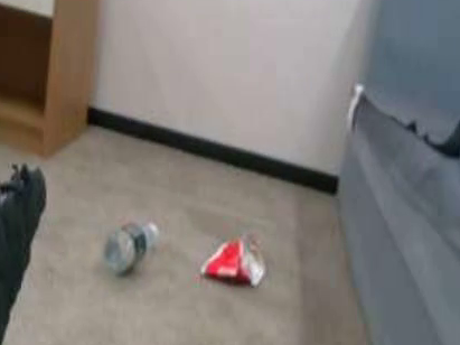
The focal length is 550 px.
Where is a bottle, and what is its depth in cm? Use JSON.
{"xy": [128, 243], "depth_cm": 98.8}
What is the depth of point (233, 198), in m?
1.518
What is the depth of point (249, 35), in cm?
172.6
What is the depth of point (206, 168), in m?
1.704
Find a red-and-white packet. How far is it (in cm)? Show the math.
Location: (235, 263)
Edge pixels: (212, 255), (264, 262)
Size in pixels = sqrt((264 - 212)^2 + (262 - 255)^2) = 52 px
Physical size ≈ 11.2 cm
Distance = focal length * physical size / size in pixels = 550 * 11.2 / 52 = 118.5 cm
